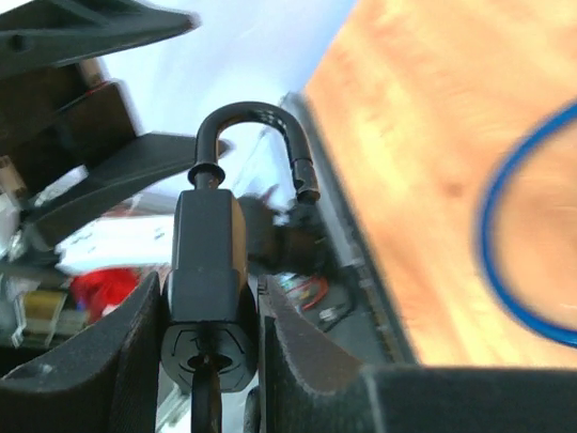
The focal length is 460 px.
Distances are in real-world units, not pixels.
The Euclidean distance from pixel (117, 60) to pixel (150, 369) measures 673 mm.
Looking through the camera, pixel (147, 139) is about 292 mm away.
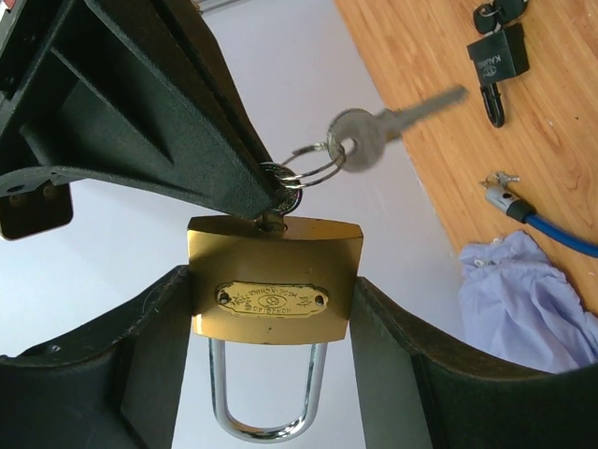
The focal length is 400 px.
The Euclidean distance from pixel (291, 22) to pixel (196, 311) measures 867 mm.
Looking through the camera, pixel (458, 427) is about 59 mm away.
